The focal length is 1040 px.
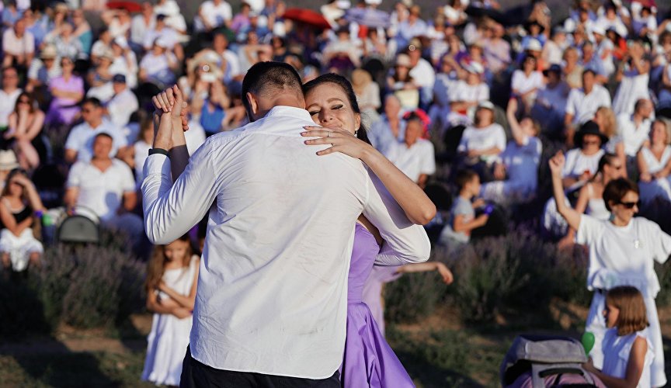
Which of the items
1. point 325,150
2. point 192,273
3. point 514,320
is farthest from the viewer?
point 514,320

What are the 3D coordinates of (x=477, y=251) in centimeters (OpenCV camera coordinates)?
(135, 54, 986)

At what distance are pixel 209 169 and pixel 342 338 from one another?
71 cm

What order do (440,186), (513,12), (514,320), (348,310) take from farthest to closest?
(513,12), (440,186), (514,320), (348,310)

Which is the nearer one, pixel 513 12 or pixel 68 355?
pixel 68 355

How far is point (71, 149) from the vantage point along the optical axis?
11930 millimetres

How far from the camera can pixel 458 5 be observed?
786 inches

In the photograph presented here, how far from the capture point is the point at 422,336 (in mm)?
8836

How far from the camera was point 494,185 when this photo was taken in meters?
11.6

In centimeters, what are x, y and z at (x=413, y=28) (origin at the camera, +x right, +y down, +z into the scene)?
(139, -296, 1845)

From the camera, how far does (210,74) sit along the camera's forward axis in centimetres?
1337

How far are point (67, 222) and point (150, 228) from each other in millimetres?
6650

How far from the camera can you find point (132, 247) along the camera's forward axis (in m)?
10.1

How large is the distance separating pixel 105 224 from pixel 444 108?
5655 millimetres

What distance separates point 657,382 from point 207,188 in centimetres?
450

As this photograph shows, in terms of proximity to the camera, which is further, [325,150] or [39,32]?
[39,32]

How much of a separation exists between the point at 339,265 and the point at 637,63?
471 inches

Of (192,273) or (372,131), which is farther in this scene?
(372,131)

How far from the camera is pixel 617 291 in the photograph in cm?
643

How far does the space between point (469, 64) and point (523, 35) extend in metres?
5.00

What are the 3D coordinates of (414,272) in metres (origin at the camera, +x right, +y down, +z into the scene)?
(0.71, 0.71, 9.28)

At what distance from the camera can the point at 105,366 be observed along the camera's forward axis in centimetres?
779

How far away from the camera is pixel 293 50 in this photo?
15852 millimetres
